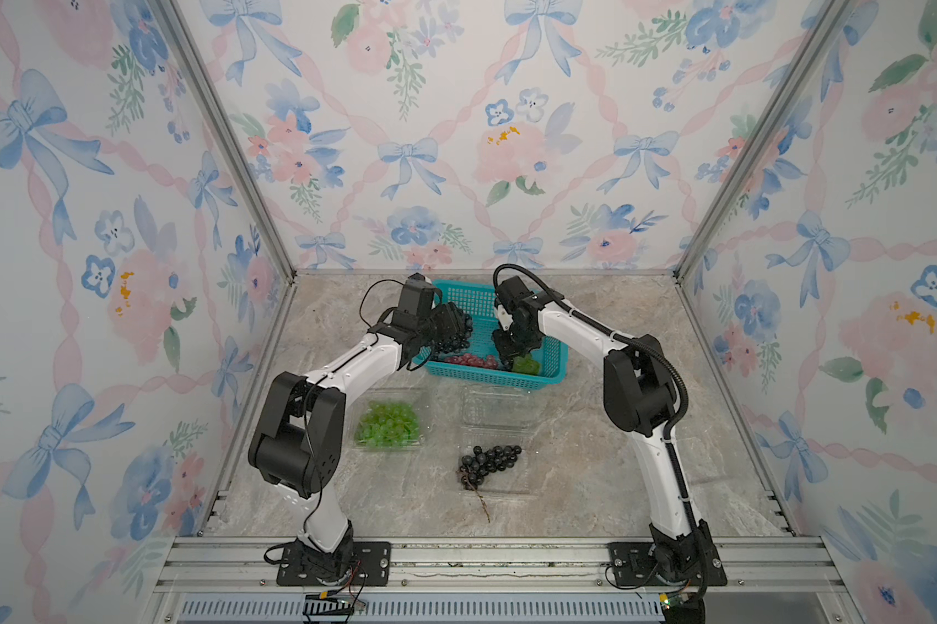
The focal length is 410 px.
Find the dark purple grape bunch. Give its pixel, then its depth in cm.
(474, 468), 83.0 cm
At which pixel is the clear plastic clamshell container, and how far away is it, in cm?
(383, 419), 87.1 cm
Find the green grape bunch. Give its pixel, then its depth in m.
(383, 424), 0.862 m
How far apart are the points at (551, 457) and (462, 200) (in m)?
0.665
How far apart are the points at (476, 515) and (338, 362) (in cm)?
45.8
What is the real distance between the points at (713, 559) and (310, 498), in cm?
73.4
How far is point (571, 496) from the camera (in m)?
0.839
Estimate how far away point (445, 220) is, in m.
1.125
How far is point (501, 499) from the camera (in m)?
0.838
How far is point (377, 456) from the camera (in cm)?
88.6
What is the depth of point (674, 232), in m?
1.164
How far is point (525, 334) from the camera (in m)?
0.858
